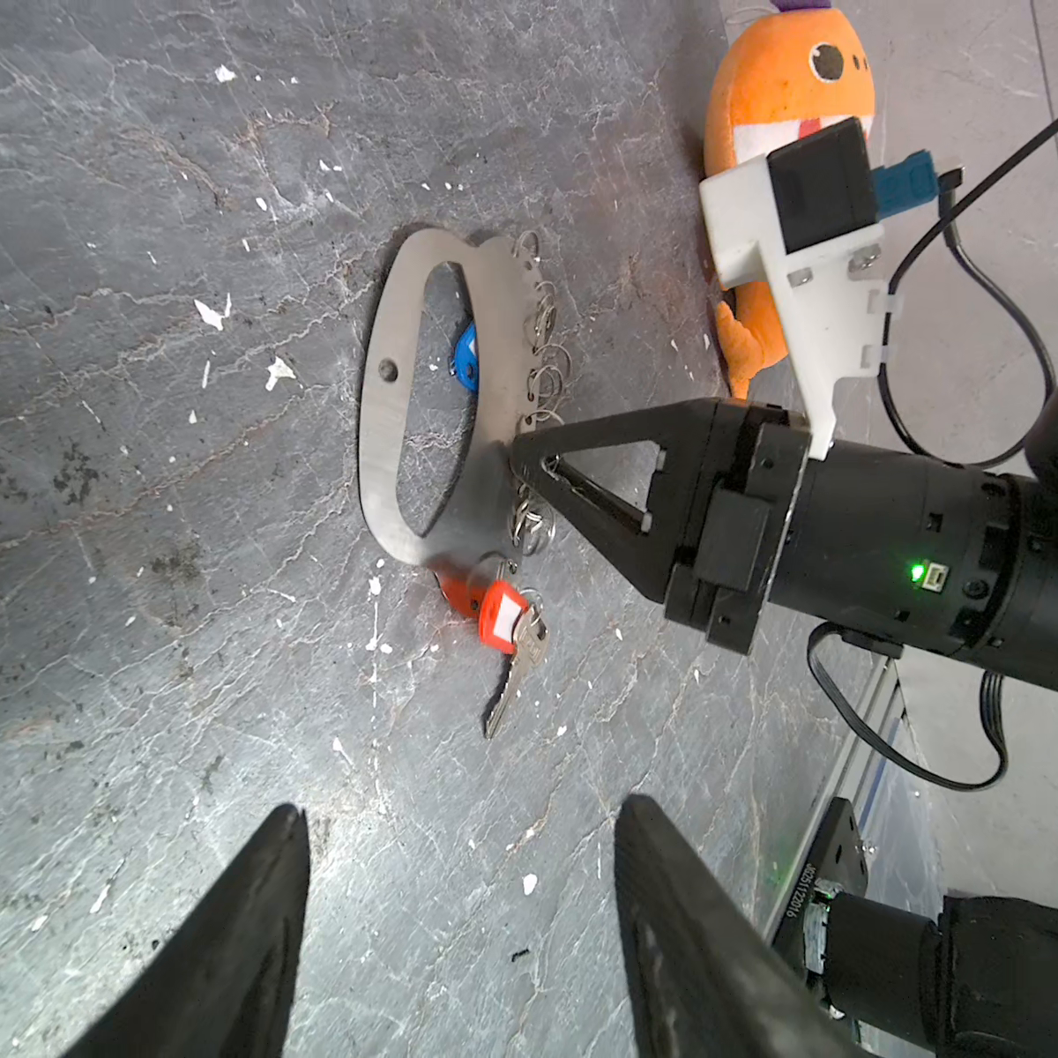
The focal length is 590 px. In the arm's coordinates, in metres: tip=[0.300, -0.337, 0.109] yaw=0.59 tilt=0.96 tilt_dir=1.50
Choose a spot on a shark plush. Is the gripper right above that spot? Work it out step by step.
Shark plush: pixel (772, 82)
Going straight down, the gripper lands at: (231, 764)
Error right in the image ≈ 0.270 m
Error up in the image ≈ 0.343 m
Image right, in the arm's axes = (cos(yaw), sin(yaw)) = (cos(0.59), sin(0.59)) = (0.831, 0.556)
Image up, in the arm's axes = (-sin(yaw), cos(yaw)) = (-0.556, 0.831)
Move = error right · image right + error up · image up = 0.270 · (0.831, 0.556) + 0.343 · (-0.556, 0.831) = (0.034, 0.435) m
Target = tip + move = (0.300, -0.337) + (0.034, 0.435) = (0.334, 0.098) m
Distance to move = √(0.034² + 0.435²) = 0.436 m
Lined up (within 0.02 m)? 0.436 ≥ 0.02, so no
